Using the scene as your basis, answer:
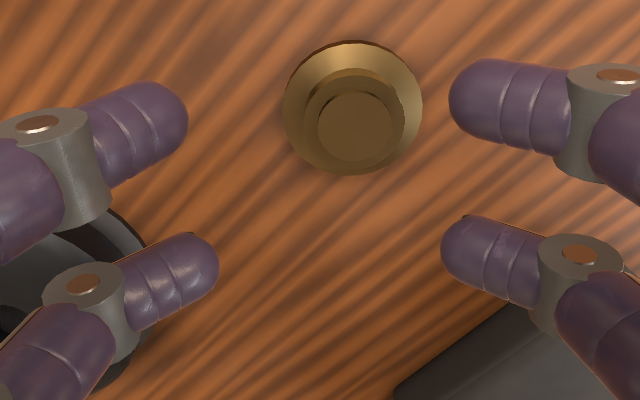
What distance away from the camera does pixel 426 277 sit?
0.253 metres

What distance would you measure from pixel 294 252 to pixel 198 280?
98 millimetres

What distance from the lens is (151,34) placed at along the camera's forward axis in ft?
0.642

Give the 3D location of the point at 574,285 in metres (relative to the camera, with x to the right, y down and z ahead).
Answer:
(0.058, 0.020, 0.128)

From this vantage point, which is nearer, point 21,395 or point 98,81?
point 21,395

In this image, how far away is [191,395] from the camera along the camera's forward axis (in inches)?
11.43

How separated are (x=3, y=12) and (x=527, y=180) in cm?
20.4

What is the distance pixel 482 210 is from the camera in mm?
235

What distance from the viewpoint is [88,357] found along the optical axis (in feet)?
0.409

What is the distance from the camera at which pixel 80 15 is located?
7.56 inches

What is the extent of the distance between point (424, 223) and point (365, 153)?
54mm

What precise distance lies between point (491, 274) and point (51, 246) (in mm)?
157

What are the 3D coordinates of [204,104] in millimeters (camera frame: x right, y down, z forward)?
(-43, -36, 209)

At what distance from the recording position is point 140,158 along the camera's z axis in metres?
0.122

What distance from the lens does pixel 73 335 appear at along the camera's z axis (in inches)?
4.89

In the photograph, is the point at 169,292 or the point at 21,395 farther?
the point at 169,292

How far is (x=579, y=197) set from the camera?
0.762 ft

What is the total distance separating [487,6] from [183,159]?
4.95 inches

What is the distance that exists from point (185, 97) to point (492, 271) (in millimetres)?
128

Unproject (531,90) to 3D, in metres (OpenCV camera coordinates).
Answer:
(0.044, -0.023, 0.117)

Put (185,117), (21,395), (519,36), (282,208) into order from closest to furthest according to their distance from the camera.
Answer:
(21,395), (185,117), (519,36), (282,208)

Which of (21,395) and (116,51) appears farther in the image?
(116,51)

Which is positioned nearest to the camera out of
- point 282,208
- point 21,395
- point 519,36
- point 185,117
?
point 21,395
